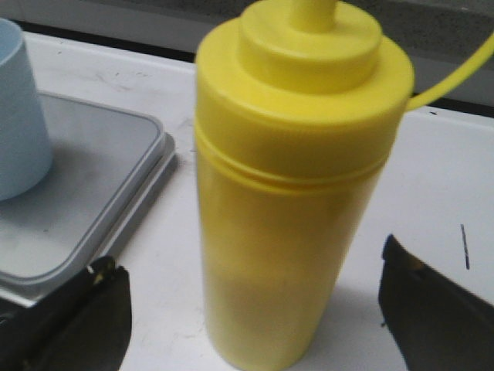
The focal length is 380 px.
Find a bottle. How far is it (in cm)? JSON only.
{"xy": [304, 86], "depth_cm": 9.5}
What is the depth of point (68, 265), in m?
0.204
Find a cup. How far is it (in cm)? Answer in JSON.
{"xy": [26, 158], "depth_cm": 22.0}
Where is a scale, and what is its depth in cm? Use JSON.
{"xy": [113, 156], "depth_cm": 26.2}
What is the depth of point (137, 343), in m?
0.211
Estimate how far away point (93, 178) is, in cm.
24.8
